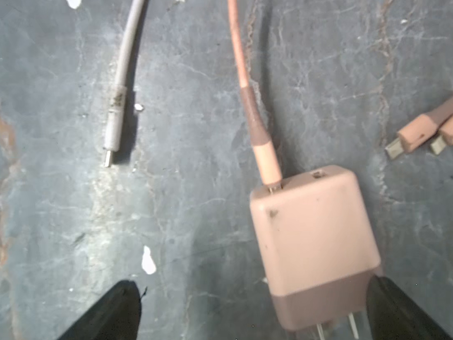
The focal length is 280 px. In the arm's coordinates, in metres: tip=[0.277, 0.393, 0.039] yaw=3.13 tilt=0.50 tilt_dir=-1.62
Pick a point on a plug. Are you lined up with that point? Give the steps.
Plug: at (312, 252)
Going straight down, the gripper lands at: (247, 256)
Gap right in the picture ≈ 0.024 m
Gap up in the picture ≈ 0.009 m
Picture right, in the arm's axes = (cos(yaw), sin(yaw)) = (cos(3.13), sin(3.13)) = (-1.000, 0.012)
Picture up, in the arm's axes = (-sin(yaw), cos(yaw)) = (-0.012, -1.000)
Move = gap right × picture right + gap up × picture up = 0.024 × (-1.000, 0.012) + 0.009 × (-0.012, -1.000) = (-0.024, -0.009) m
Goal = tip + move = (0.277, 0.393) + (-0.024, -0.009) = (0.253, 0.384) m
Distance to move = √((-0.024)² + (-0.009)²) = 0.026 m
Lined up (within 0.02 m)? 0.026 ≥ 0.02, so no
